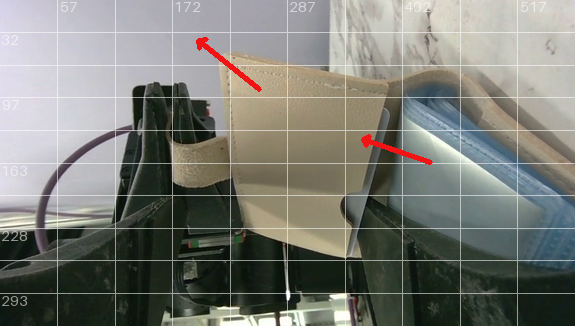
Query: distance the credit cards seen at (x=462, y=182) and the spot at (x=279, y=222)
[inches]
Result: Roughly 3.1 inches.
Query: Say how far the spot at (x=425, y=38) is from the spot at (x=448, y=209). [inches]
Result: Roughly 3.0 inches.
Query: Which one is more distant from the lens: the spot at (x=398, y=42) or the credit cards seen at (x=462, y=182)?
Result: The spot at (x=398, y=42).
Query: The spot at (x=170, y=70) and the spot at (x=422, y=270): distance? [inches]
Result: Roughly 19.3 inches.
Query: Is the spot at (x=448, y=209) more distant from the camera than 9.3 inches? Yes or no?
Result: No.
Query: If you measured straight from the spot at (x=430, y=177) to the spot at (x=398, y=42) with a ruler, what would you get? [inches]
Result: Roughly 3.8 inches.
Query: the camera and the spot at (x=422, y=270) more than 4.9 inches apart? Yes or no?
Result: No.
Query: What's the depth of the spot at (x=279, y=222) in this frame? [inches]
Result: Roughly 5.7 inches.
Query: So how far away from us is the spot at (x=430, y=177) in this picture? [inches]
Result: Roughly 3.9 inches.
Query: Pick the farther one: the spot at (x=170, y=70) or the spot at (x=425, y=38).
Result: The spot at (x=170, y=70).
